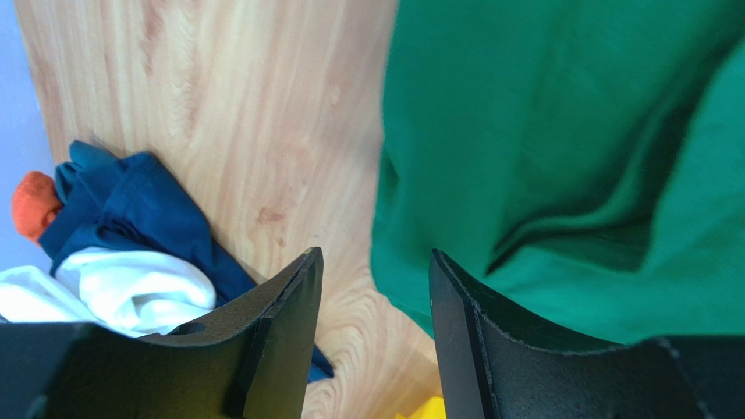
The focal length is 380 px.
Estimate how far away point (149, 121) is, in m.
0.261
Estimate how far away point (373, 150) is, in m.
0.191
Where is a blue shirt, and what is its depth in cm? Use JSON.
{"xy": [131, 205], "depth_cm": 26.1}
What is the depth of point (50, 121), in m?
0.323
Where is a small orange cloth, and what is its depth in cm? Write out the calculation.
Pixel: (33, 205)
Endpoints: (18, 232), (50, 177)
Size in the image = sqrt((50 - 18)^2 + (232 - 177)^2) = 64 px
Physical size: about 4.5 cm
Depth = focal length * physical size / size in the image = 380 * 4.5 / 64 = 26.7 cm
